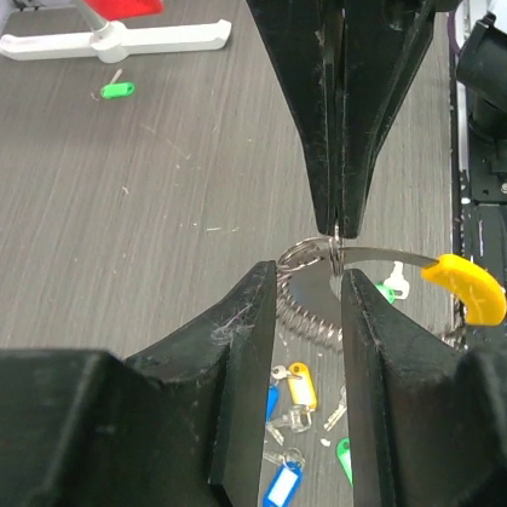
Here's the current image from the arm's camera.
Prompt: Would the small metal key at x=295, y=419 need to move right to be level horizontally with the gripper, the gripper staying put? Answer yes or no.
Response: yes

Prompt: Is the blue-tagged key at x=287, y=479 located at a straight-line distance greater than 70 centimeters from the gripper's fingertips? Answer yes or no.
Response: no

